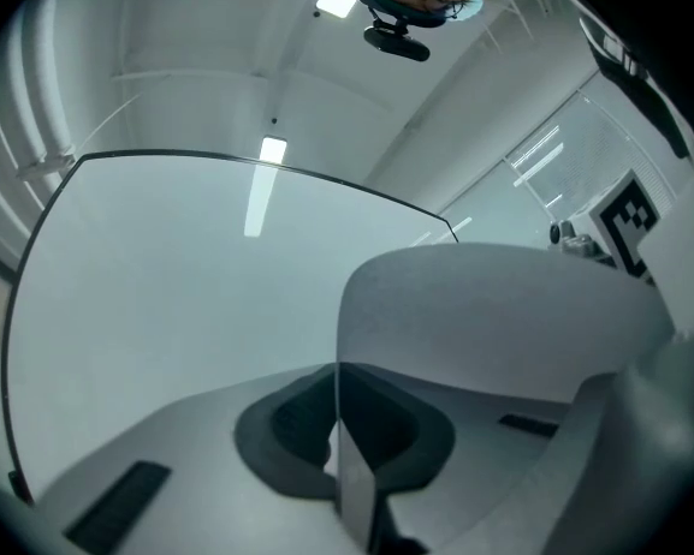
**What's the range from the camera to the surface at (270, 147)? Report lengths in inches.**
52.4 inches.

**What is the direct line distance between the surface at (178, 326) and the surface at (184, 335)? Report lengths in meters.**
Approximately 0.014 meters.

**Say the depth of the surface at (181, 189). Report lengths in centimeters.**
It's 23.0 centimeters away.

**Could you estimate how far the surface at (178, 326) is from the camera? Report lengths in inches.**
Roughly 6.5 inches.

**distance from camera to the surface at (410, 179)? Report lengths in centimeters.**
The surface at (410, 179) sits about 229.7 centimeters away.

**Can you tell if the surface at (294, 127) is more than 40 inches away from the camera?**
yes

